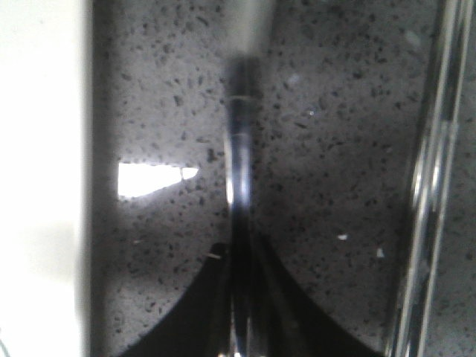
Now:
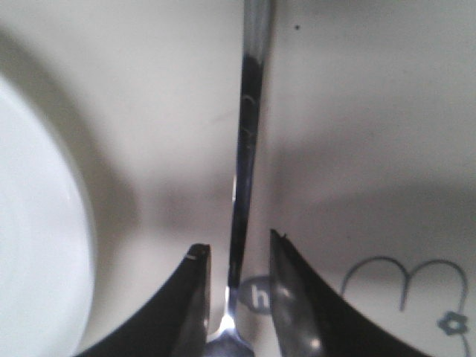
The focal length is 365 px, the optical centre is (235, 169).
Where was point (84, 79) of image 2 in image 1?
out of view
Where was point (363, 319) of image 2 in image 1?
on the gripper
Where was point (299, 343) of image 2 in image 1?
on the gripper
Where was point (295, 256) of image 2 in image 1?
on the gripper
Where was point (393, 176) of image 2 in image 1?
out of view
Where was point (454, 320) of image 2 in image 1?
out of view
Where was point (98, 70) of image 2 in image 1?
out of view
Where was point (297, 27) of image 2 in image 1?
out of view
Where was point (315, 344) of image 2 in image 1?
on the gripper
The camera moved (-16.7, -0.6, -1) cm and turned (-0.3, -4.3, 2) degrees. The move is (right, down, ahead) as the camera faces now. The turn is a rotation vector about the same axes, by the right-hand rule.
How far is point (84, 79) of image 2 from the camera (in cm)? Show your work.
In image 1: out of view, so can't triangulate
Depth: about 13.5 cm
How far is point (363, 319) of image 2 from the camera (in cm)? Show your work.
In image 1: it moves with the camera, so can't triangulate
Depth: about 7.2 cm
